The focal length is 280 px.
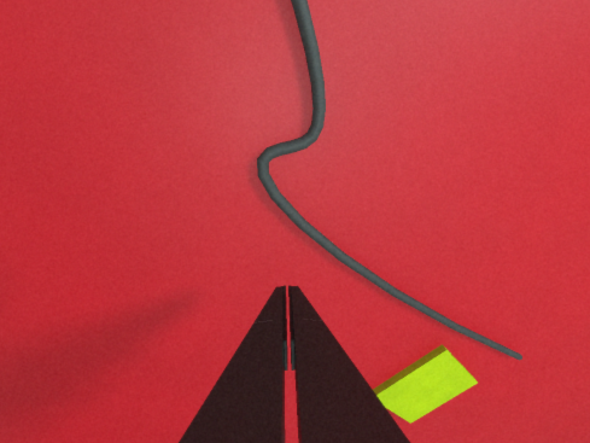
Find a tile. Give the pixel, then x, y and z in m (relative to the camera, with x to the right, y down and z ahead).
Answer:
[425,385], at (0.126, 0.159, 0.273)

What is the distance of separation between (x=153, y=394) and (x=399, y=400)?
22.5cm

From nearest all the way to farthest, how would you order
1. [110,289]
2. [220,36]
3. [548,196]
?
1. [220,36]
2. [110,289]
3. [548,196]

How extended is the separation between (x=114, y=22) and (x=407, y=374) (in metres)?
0.318

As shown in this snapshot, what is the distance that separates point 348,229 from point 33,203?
167 millimetres

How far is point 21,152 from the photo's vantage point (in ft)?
0.402

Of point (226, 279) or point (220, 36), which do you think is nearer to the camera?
point (220, 36)

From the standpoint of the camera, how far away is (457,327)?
23.7 cm

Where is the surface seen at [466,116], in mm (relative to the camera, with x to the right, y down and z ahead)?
(95, -58, 154)

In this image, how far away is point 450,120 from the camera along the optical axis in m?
0.153

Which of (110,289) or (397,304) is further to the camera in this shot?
(397,304)

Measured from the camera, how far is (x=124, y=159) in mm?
132

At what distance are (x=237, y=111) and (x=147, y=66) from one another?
0.040 m

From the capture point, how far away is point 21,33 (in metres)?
0.104

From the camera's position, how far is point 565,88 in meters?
0.157

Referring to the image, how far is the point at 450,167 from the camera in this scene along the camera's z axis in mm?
168

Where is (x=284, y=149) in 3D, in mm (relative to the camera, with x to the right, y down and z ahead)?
(-5, -36, 137)

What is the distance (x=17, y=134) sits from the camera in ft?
0.390
